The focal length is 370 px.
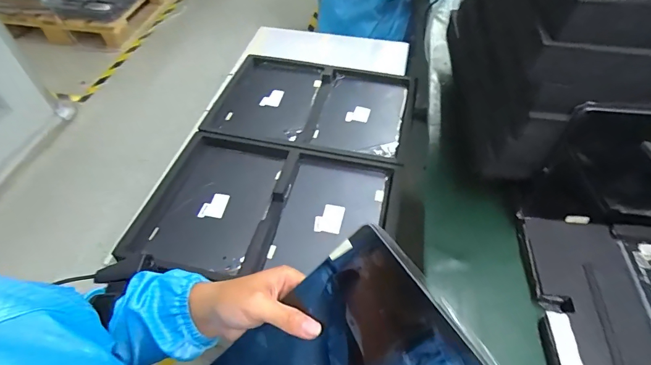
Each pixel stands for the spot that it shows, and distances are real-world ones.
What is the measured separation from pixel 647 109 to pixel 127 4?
202.8 cm

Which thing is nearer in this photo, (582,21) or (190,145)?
(582,21)

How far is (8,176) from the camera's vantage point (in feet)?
4.464

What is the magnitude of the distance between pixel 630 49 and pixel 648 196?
0.862 feet

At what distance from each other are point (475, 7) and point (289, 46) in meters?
0.503

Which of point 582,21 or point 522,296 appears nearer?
point 582,21

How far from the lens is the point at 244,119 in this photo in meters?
0.787

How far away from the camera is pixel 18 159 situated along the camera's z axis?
4.459 ft

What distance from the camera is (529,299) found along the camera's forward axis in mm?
437

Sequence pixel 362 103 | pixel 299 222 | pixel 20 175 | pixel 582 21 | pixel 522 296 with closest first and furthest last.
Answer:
1. pixel 582 21
2. pixel 522 296
3. pixel 299 222
4. pixel 362 103
5. pixel 20 175

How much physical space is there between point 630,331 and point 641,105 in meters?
0.233

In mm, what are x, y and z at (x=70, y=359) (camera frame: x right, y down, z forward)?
(-179, 124, 260)

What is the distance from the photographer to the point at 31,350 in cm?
23.8

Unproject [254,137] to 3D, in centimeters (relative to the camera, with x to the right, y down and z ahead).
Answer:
(-13.9, -8.9, 72.4)

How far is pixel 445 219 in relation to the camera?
1.728 feet

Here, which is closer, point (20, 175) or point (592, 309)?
point (592, 309)

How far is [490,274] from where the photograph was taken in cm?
46.1

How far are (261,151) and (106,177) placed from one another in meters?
1.067

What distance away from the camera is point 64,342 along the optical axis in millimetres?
263

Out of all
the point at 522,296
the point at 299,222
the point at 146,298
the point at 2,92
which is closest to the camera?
the point at 146,298

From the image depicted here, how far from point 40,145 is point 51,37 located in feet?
1.947

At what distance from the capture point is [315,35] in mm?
1016

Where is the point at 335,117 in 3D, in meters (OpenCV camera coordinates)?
(0.020, -0.138, 0.783)
